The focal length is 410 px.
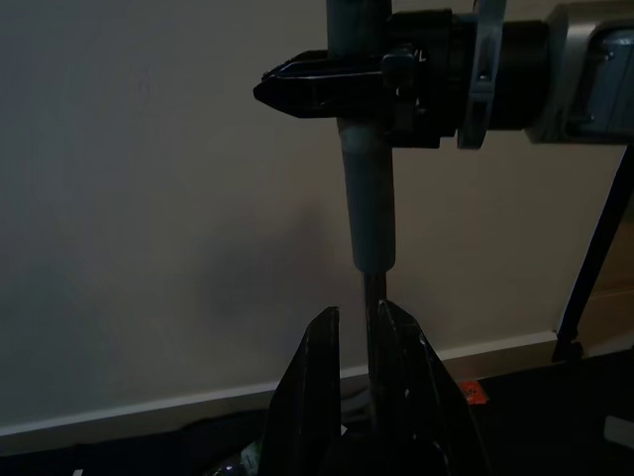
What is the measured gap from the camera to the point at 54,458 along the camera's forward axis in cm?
77.8

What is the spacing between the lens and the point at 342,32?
16.1 centimetres

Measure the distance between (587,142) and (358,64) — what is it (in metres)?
0.097

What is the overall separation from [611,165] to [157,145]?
0.595 m

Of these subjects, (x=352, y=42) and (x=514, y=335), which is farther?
(x=514, y=335)

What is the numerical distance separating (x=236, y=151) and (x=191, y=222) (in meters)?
0.127

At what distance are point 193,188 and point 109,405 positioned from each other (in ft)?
1.926

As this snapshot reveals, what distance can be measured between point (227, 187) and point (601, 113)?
414 millimetres

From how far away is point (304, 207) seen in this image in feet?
1.723

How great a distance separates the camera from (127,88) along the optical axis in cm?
41.1

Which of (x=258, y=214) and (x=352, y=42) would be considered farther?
(x=258, y=214)

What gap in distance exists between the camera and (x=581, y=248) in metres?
0.655

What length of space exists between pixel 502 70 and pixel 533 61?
0.012 metres

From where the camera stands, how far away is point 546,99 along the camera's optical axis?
0.518 feet

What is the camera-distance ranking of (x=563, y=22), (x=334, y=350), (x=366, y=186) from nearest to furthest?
(x=334, y=350)
(x=563, y=22)
(x=366, y=186)

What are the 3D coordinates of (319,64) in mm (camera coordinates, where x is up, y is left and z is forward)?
(72, 0, 167)

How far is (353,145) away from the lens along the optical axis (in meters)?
0.184

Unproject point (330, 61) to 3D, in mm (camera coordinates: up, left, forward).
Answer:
(72, -4, 166)

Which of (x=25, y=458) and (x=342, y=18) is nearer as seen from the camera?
(x=342, y=18)

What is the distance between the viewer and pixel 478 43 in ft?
0.492

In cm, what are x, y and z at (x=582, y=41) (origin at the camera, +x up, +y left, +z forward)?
(7.0, -9.4, 14.2)

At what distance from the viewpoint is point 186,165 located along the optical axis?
0.475 metres

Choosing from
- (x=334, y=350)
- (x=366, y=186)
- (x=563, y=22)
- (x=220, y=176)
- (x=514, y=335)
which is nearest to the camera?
(x=334, y=350)
